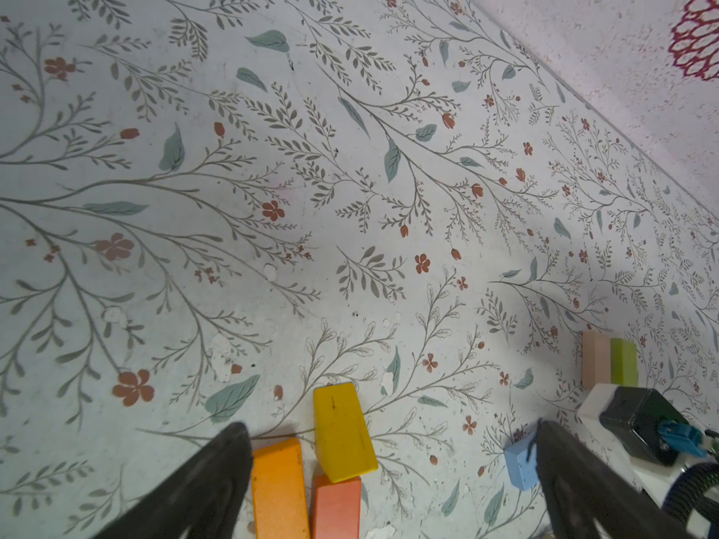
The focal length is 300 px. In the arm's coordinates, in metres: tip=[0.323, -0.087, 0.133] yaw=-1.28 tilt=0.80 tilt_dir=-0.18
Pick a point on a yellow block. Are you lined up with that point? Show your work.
Yellow block: at (343, 431)
Going straight down, the gripper lands at: (311, 387)
Gap right in the picture ≈ 0.017 m
Gap up in the picture ≈ -0.024 m
Picture right, in the arm's axes = (cos(yaw), sin(yaw)) = (cos(-1.28), sin(-1.28)) = (0.287, -0.958)
Picture up, in the arm's axes = (-sin(yaw), cos(yaw)) = (0.958, 0.287)
Move = gap right × picture right + gap up × picture up = 0.017 × (0.287, -0.958) + (-0.024) × (0.958, 0.287) = (-0.018, -0.023) m
Target = tip + move = (0.323, -0.087) + (-0.018, -0.023) = (0.305, -0.110) m
Distance to move = √((-0.018)² + (-0.023)²) = 0.029 m
Lined up (within 0.02 m)? 0.029 ≥ 0.02, so no
